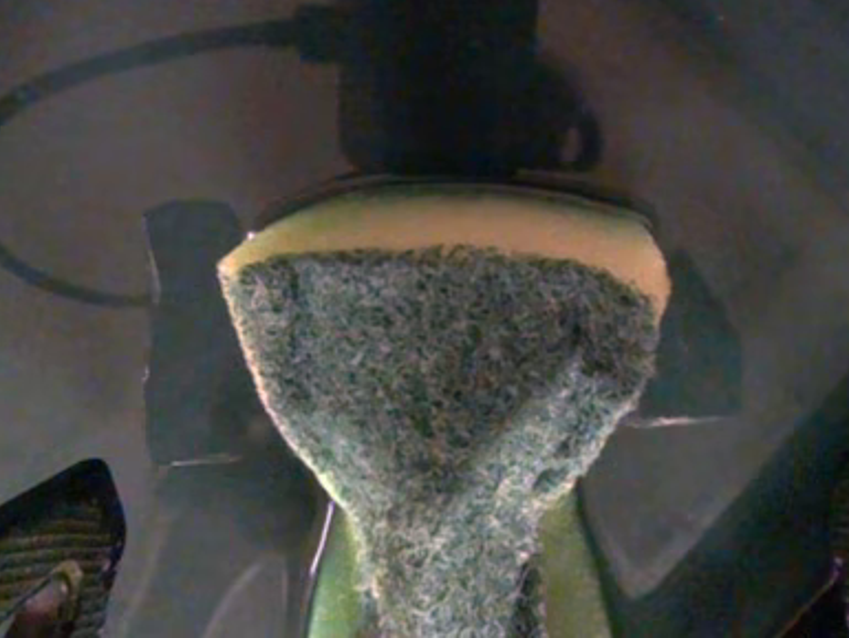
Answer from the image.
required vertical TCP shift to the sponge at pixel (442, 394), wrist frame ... up: 2 centimetres
